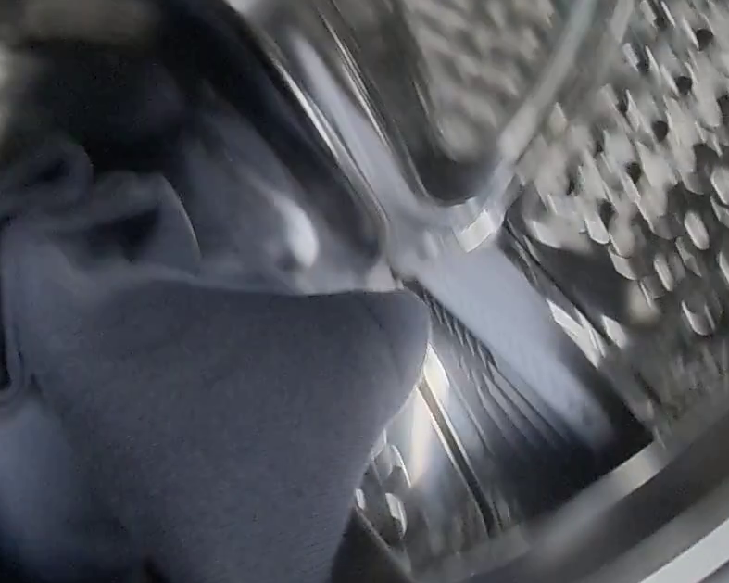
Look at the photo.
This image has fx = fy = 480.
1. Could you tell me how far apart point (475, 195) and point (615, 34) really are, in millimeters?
roughly 133 millimeters
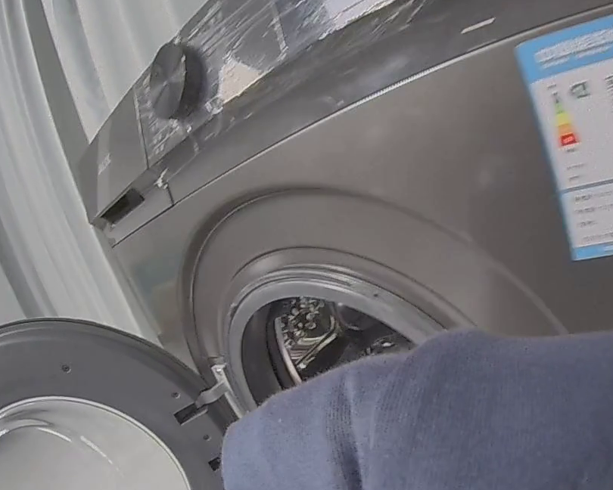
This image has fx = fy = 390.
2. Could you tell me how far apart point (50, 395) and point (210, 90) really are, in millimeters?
roughly 377 millimeters
